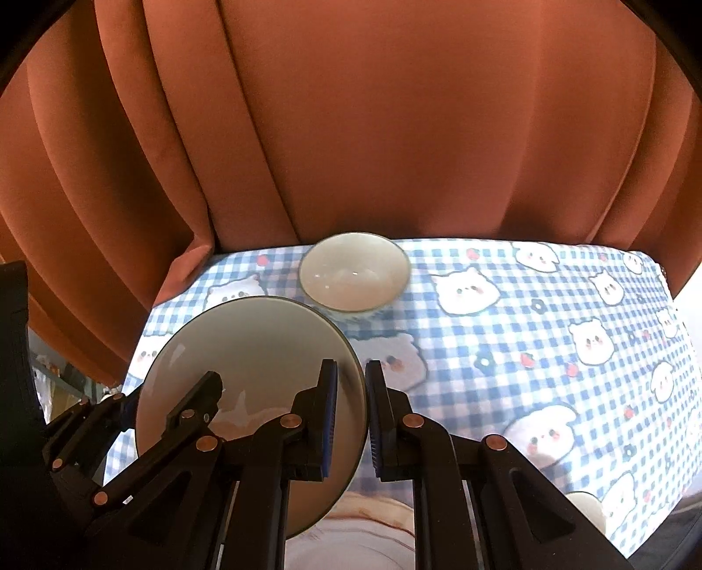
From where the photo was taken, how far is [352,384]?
0.361 ft

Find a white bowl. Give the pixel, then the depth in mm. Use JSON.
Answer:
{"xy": [355, 272], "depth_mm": 343}

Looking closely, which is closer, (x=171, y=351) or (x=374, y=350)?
(x=171, y=351)

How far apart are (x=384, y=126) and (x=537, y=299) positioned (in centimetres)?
32.4

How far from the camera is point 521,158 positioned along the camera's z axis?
0.935ft

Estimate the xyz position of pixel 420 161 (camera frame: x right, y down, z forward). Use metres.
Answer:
(0.093, -0.182, 0.310)

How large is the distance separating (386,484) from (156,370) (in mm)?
222

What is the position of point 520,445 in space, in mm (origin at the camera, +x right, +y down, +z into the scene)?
(187, 158, 221)

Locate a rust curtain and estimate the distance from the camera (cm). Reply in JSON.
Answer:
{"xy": [395, 131], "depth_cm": 27.6}

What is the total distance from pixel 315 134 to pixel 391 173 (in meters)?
0.113

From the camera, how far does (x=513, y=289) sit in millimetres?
352

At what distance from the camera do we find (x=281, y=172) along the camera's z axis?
12.59 inches

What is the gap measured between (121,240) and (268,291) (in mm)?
288

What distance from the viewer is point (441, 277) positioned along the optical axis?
0.373m

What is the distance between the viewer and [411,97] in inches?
9.31

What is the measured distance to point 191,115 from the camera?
21.2 centimetres

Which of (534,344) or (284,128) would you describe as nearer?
(284,128)

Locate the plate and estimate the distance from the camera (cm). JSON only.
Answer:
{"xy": [249, 350], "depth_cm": 14.6}

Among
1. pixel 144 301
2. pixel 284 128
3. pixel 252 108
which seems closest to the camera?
pixel 252 108

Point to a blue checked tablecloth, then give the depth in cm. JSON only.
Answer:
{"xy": [526, 350], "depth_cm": 29.0}

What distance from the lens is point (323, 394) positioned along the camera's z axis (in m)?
0.091
